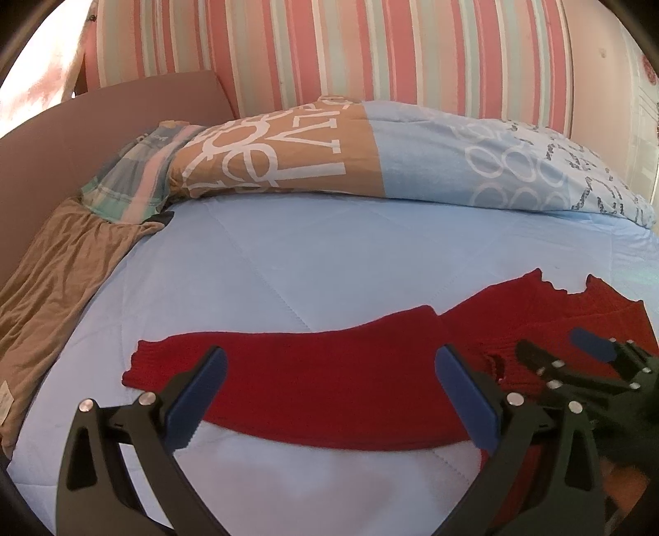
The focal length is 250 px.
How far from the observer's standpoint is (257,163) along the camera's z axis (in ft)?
1.70

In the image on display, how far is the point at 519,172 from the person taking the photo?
16.39 inches

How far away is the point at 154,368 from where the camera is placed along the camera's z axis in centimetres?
23.4

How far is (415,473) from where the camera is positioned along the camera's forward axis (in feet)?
0.48

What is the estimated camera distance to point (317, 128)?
501 mm

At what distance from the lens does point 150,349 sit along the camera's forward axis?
0.26 m

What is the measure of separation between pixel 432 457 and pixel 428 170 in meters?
0.48

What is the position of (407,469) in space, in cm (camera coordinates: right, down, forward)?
(6.2, 16.0, 15.2)

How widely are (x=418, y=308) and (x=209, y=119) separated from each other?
4.610 feet

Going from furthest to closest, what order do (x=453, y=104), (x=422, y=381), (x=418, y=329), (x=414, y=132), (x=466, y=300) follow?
(x=453, y=104) → (x=414, y=132) → (x=466, y=300) → (x=418, y=329) → (x=422, y=381)

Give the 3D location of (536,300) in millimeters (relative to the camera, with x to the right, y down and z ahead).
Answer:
(270, 40, 251)

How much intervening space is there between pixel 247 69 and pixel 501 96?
1502 mm

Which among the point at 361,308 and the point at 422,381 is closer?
the point at 422,381

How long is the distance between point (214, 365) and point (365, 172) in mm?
467

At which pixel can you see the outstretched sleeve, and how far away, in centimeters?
(288, 363), 23.8 centimeters

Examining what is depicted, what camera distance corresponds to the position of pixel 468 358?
215 mm

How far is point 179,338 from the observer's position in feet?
0.87

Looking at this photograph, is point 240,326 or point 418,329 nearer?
point 418,329
